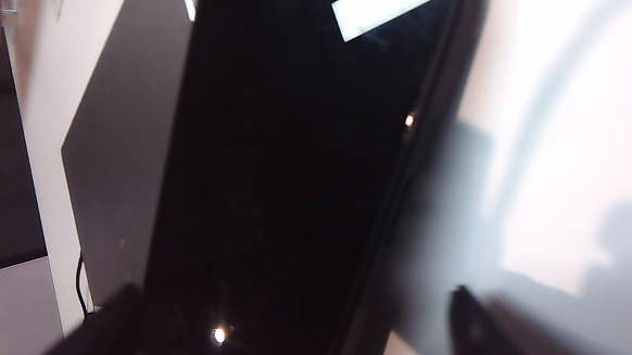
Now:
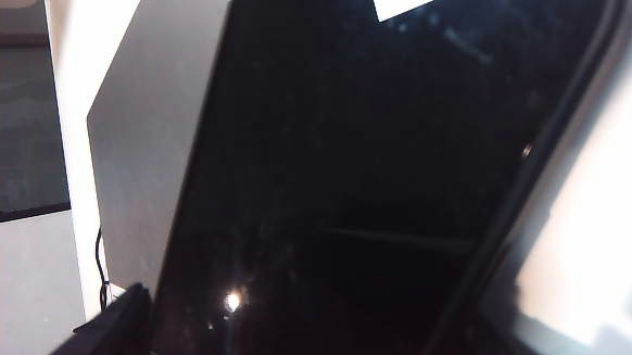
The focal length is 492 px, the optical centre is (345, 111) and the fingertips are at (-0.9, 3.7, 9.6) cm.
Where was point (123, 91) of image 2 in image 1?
[97, 117]
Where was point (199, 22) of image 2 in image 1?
[167, 43]
